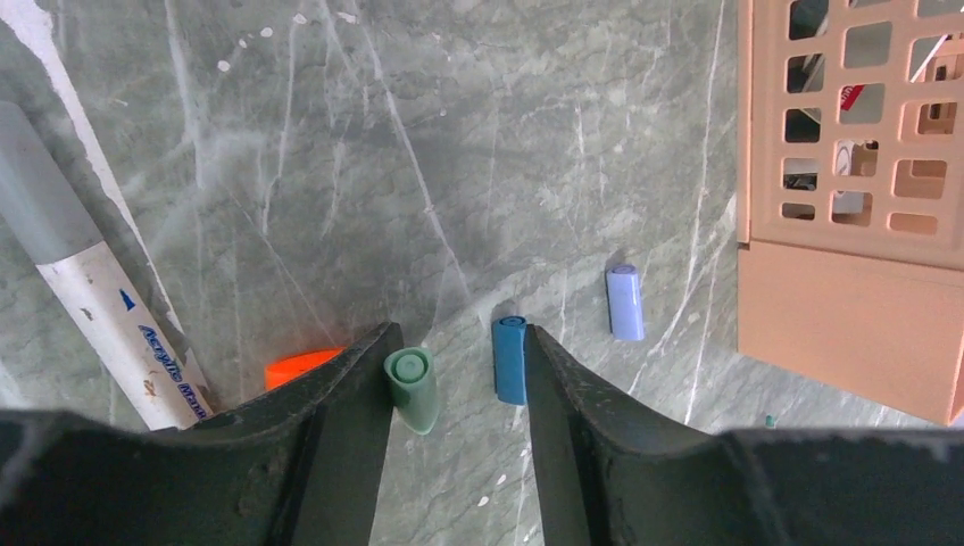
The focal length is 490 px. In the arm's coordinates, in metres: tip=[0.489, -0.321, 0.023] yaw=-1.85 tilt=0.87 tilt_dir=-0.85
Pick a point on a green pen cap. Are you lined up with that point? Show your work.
Green pen cap: pixel (410, 389)
Going straight down, the gripper lands at: (438, 322)
Gap right in the picture ≈ -0.023 m
Gap up in the picture ≈ -0.008 m
Picture right, in the arm's axes = (cos(yaw), sin(yaw)) = (cos(-1.85), sin(-1.85)) = (-0.276, -0.961)
Picture up, in the arm's axes = (-sin(yaw), cos(yaw)) = (0.961, -0.276)
Move = gap right * picture right + gap up * picture up = -0.023 * (-0.276, -0.961) + (-0.008) * (0.961, -0.276) = (-0.001, 0.024) m
Goal = tip + move = (0.489, -0.321) + (-0.001, 0.024) = (0.488, -0.297) m
Length of the move = sqrt((-0.001)^2 + 0.024^2) = 0.024 m
Lined up (within 0.02 m)? 0.024 >= 0.02, so no
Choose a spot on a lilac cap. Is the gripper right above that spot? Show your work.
Lilac cap: pixel (624, 303)
Going straight down, the gripper lands at: (438, 322)
Gap right in the picture ≈ 0.080 m
Gap up in the picture ≈ -0.002 m
Picture right, in the arm's axes = (cos(yaw), sin(yaw)) = (cos(-1.85), sin(-1.85)) = (-0.276, -0.961)
Picture up, in the arm's axes = (-sin(yaw), cos(yaw)) = (0.961, -0.276)
Move = gap right * picture right + gap up * picture up = 0.080 * (-0.276, -0.961) + (-0.002) * (0.961, -0.276) = (-0.024, -0.076) m
Goal = tip + move = (0.489, -0.321) + (-0.024, -0.076) = (0.465, -0.397) m
Length of the move = sqrt((-0.024)^2 + (-0.076)^2) = 0.080 m
Lined up (within 0.02 m)? 0.080 >= 0.02, so no
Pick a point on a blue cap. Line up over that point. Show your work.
Blue cap: pixel (510, 360)
Going straight down, the gripper lands at: (438, 322)
Gap right in the picture ≈ 0.025 m
Gap up in the picture ≈ -0.016 m
Picture right, in the arm's axes = (cos(yaw), sin(yaw)) = (cos(-1.85), sin(-1.85)) = (-0.276, -0.961)
Picture up, in the arm's axes = (-sin(yaw), cos(yaw)) = (0.961, -0.276)
Move = gap right * picture right + gap up * picture up = 0.025 * (-0.276, -0.961) + (-0.016) * (0.961, -0.276) = (-0.022, -0.020) m
Goal = tip + move = (0.489, -0.321) + (-0.022, -0.020) = (0.467, -0.341) m
Length of the move = sqrt((-0.022)^2 + (-0.020)^2) = 0.030 m
Lined up before moving (within 0.02 m)? 0.030 >= 0.02, so no
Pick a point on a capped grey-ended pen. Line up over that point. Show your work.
Capped grey-ended pen: pixel (80, 284)
Going straight down, the gripper lands at: (438, 322)
Gap right in the picture ≈ -0.089 m
Gap up in the picture ≈ 0.023 m
Picture right, in the arm's axes = (cos(yaw), sin(yaw)) = (cos(-1.85), sin(-1.85)) = (-0.276, -0.961)
Picture up, in the arm's axes = (-sin(yaw), cos(yaw)) = (0.961, -0.276)
Move = gap right * picture right + gap up * picture up = -0.089 * (-0.276, -0.961) + 0.023 * (0.961, -0.276) = (0.047, 0.079) m
Goal = tip + move = (0.489, -0.321) + (0.047, 0.079) = (0.536, -0.242) m
Length of the move = sqrt(0.047^2 + 0.079^2) = 0.092 m
Lined up before moving (within 0.02 m)? 0.092 >= 0.02, so no
